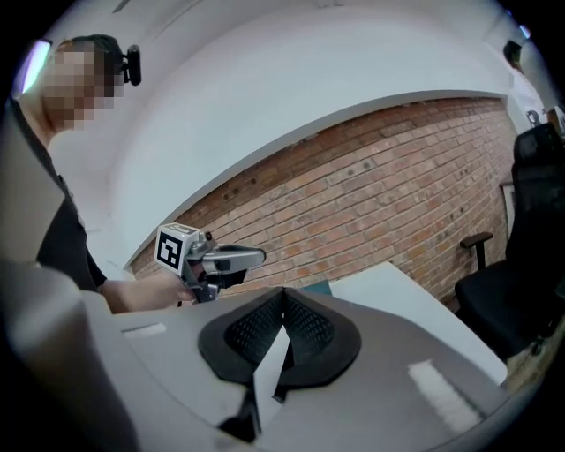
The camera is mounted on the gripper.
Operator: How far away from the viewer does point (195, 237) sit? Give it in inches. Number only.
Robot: 8.4
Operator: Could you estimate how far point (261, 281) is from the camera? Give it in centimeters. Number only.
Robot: 70.2
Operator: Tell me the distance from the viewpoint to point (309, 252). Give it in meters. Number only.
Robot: 0.627
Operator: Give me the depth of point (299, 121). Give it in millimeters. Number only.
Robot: 458
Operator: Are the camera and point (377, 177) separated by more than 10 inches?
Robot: yes
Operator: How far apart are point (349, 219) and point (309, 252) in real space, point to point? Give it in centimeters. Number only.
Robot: 24.0
